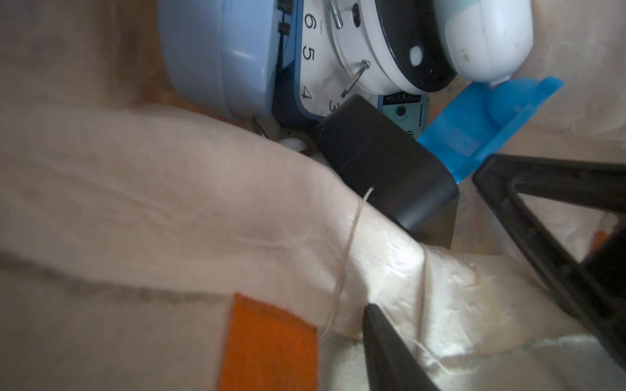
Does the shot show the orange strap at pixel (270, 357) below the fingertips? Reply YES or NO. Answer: YES.
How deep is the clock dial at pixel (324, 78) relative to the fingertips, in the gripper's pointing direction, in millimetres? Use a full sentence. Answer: For the fingertips to be even with the clock dial at pixel (324, 78), the arm must advance 143 mm.
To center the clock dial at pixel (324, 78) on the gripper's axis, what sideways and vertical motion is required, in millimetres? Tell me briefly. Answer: Move 7 mm to the right and 86 mm up.
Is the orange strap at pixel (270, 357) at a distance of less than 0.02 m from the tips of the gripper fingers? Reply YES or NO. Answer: NO
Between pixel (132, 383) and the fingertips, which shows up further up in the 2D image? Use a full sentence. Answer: In the 2D image, the fingertips appear further up.
